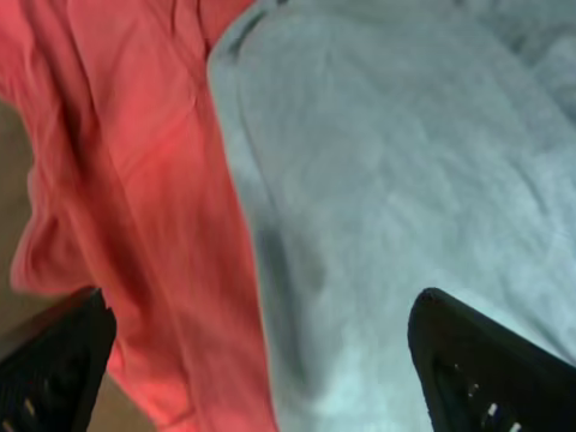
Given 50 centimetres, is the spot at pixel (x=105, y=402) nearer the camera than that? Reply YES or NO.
YES.
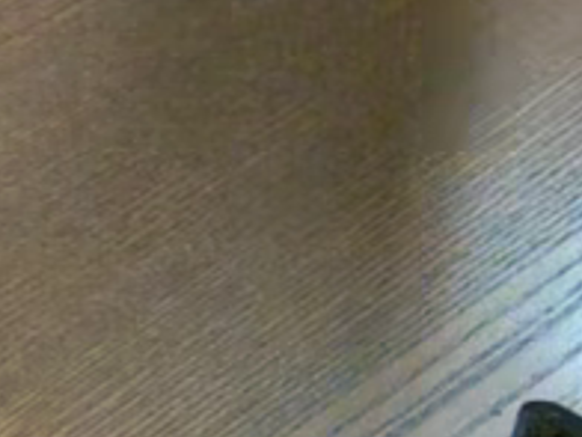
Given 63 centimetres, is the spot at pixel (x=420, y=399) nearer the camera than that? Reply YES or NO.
YES.
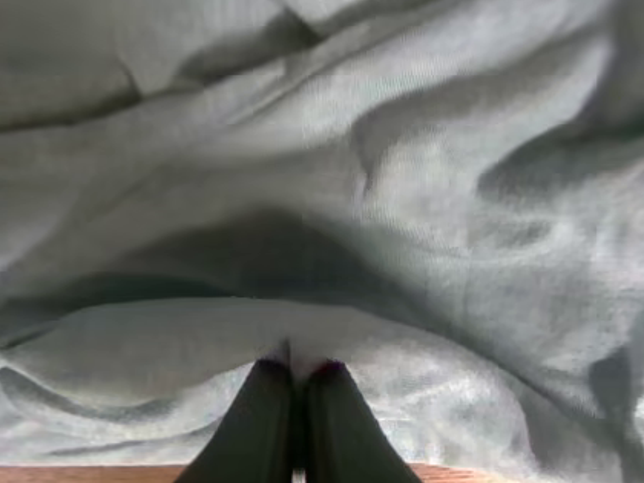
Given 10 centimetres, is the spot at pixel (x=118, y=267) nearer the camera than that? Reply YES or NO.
NO.
